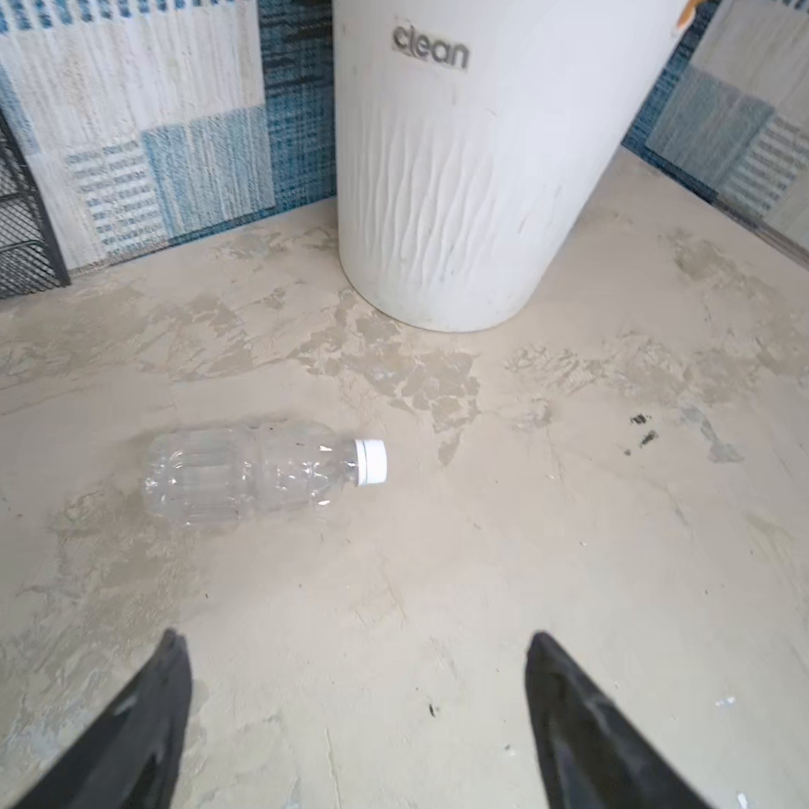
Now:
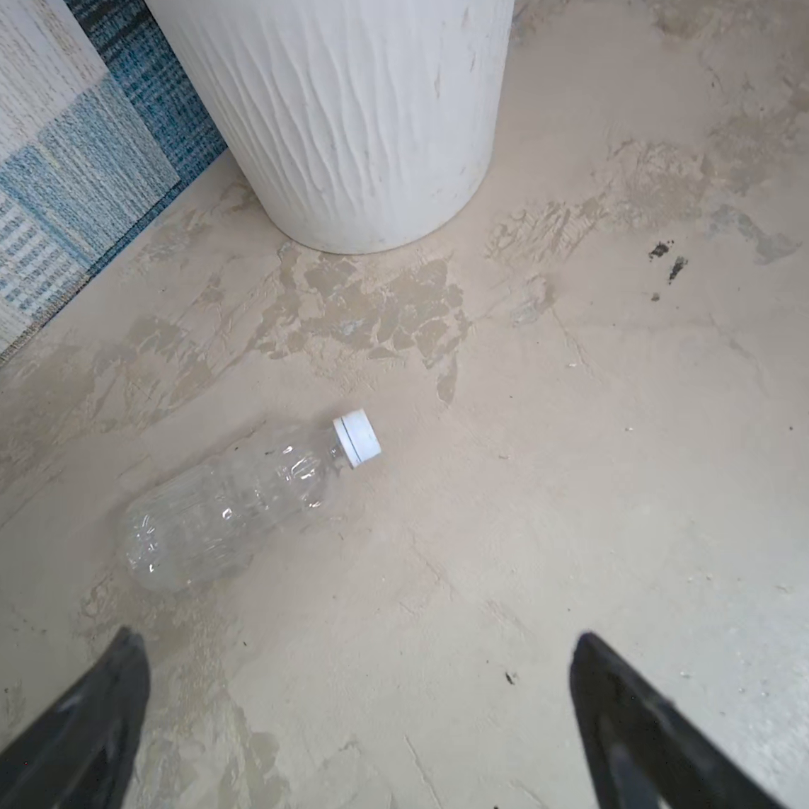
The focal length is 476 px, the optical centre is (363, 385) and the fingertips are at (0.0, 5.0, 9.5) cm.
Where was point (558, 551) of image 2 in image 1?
[501, 619]
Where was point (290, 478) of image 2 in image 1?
[309, 471]
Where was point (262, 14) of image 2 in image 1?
[427, 122]
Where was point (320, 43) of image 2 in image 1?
[458, 160]
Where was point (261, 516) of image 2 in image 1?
[273, 493]
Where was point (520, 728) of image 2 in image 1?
[429, 757]
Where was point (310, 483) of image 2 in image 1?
[323, 483]
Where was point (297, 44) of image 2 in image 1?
[442, 153]
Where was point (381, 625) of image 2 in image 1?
[334, 624]
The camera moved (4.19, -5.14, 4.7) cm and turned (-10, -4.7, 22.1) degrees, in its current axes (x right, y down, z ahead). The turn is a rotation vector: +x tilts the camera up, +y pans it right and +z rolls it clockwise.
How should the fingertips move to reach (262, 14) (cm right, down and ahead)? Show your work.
Match in image 1: (427, 122)
Lens distortion: small, but non-square pixels can throw off triangulation
Depth by eye ≈ 23.4 cm
Right of the camera ≈ -4.9 cm
Down from the camera ≈ -17.1 cm
From the fingertips = (right, down, depth) - fingertips = (-4.9, -17.1, 23.4) - (0.0, 5.0, 9.5) = (-4.9, -22.1, 13.9) cm
Between the fingers? no
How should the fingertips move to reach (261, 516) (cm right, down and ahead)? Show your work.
Match in image 1: (273, 493)
Lens distortion: small
Corrected for the turn = (273, 493) rotated by (10, 4.7, -22.1) degrees = (344, 427)
Parallax in y = 427 - 516 = -89 px
Pixels from centre = 427 - 385 = 42 px
Depth = (focal length * move down - pixels from centre * move ahead) / parallax = (476 * (-5.14) - 42 * 4.7) / (-89) = (-2446.64 - 197.4) / (-89) = -2644.04 / (-89) = 29.7 cm
Right of the camera ≈ -6.4 cm
Down from the camera ≈ 7.7 cm
From the fingertips = (right, down, depth) - fingertips = (-6.4, 7.7, 29.7) - (0.0, 5.0, 9.5) = (-6.4, 2.7, 20.2) cm
Between the fingers? no
